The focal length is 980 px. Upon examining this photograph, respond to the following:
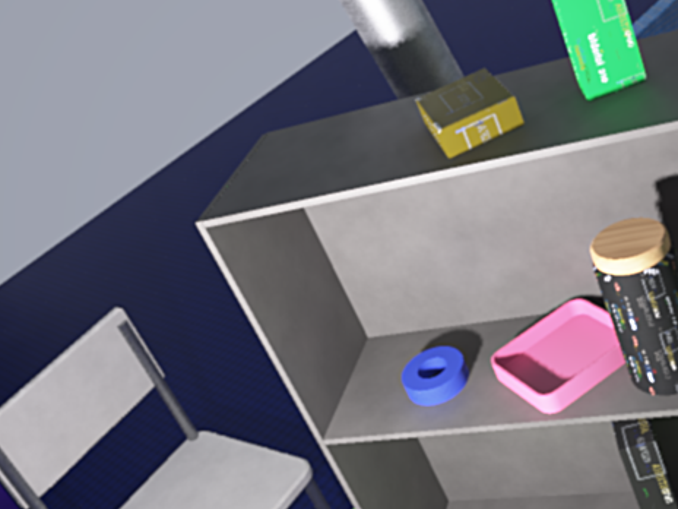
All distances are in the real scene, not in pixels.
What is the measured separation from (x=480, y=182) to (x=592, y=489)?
437 millimetres

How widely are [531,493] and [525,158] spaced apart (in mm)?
594

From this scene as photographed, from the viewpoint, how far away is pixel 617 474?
1.140m

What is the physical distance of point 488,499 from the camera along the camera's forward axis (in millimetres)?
1233

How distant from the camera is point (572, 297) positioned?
1011mm

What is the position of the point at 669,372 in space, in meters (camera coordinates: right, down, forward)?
(0.286, 0.102, 0.840)

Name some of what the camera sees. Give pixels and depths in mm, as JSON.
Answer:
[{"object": "box", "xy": [469, 113], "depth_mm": 779}, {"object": "jar", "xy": [649, 306], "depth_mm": 806}, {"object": "tray", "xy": [560, 356], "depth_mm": 962}]

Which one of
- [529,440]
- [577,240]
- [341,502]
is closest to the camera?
[577,240]

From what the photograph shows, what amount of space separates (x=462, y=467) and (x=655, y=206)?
1.480 feet

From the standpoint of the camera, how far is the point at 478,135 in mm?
782

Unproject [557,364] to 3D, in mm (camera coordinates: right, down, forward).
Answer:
(213, 108, 953)

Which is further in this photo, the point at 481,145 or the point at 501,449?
the point at 501,449

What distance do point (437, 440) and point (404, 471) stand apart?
0.065 m

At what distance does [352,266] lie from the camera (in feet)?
3.542

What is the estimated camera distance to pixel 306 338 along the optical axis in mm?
1014

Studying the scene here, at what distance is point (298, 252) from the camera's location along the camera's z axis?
102.8cm

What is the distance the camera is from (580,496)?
117.5cm
